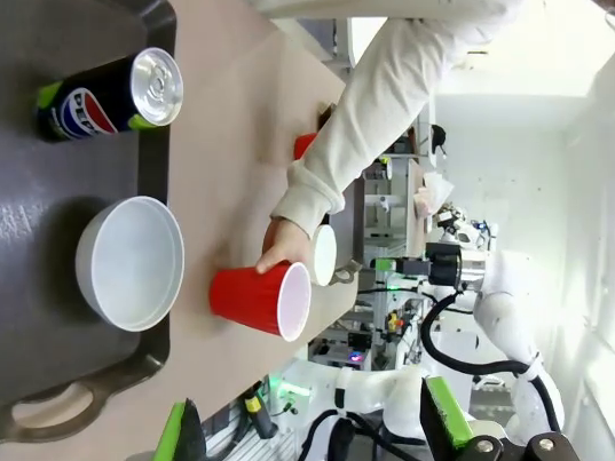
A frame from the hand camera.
Question: Along the viewing direction, how far away is the surface at column 436, row 21?
Answer: 54.1 cm

Question: Along the viewing direction, how far away is the surface at column 127, row 243?
Answer: 35.5 cm

Question: Along the viewing direction, how far away is the surface at column 498, row 90?
Answer: 354.4 cm

Question: Along the viewing direction, how far away is the surface at column 215, row 303?
Answer: 51.1 cm

Question: Along the viewing direction, how far away is the surface at column 596, row 135?
Answer: 317.8 cm

Question: Along the viewing direction, how far away is the surface at column 14, row 80?
Answer: 24.3 cm

